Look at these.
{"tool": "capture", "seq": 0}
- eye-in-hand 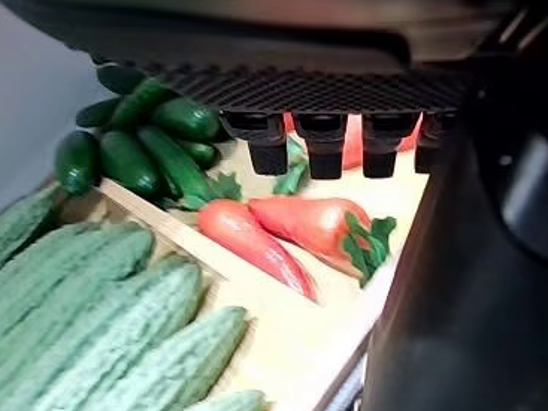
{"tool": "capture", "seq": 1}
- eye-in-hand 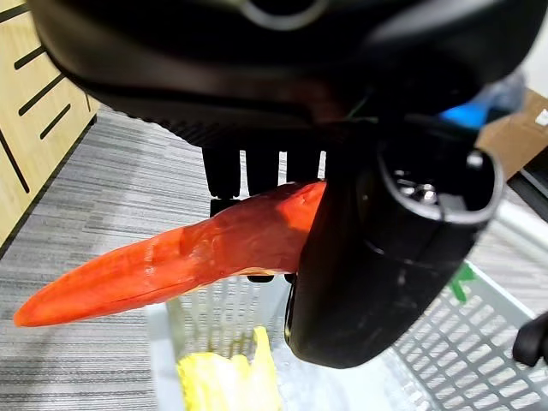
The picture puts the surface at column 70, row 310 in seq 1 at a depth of one hundred two millimetres.
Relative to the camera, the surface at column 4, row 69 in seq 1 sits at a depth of five hundred forty-seven millimetres.
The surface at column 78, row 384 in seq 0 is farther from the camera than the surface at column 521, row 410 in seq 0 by two hundred thirty-four millimetres.
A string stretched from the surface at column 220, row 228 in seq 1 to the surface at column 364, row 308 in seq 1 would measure sixty-one millimetres.
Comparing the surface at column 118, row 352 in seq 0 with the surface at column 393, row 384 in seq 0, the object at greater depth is the surface at column 118, row 352 in seq 0.
